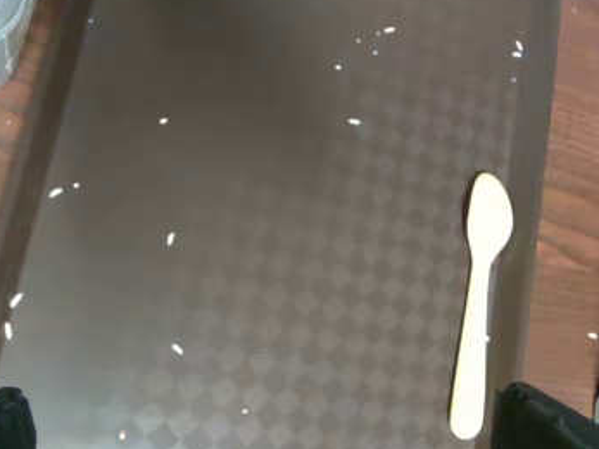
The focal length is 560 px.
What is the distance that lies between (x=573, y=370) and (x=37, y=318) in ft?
1.102

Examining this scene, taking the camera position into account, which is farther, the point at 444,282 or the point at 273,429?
the point at 444,282

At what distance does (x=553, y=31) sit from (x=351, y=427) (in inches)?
11.61

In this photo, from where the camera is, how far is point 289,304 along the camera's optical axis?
306 mm

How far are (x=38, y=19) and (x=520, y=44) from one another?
1.001 feet

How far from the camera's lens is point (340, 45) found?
333 mm

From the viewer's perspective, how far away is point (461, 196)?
1.179 feet

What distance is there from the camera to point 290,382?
303 mm

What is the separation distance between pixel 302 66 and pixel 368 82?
43mm

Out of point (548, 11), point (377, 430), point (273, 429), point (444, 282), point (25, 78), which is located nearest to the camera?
point (25, 78)

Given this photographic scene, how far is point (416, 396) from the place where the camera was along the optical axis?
33.4 centimetres

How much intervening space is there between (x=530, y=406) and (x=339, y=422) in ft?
0.795

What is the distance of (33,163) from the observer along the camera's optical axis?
0.259 metres

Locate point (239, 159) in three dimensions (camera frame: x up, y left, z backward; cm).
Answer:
(3.5, 3.3, -30.1)

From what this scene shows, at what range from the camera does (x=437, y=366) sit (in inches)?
13.47

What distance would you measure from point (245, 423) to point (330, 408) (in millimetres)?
49

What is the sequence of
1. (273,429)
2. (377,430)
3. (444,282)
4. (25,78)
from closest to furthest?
(25,78), (273,429), (377,430), (444,282)

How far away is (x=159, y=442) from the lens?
10.74 inches

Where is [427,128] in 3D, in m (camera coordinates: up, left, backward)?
(0.059, -0.078, -0.353)

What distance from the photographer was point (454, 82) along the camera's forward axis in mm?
364

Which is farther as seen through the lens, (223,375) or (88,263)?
(223,375)

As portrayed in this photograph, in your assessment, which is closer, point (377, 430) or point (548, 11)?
point (377, 430)

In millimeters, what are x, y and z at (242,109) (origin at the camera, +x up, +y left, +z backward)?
(63, 32, -304)
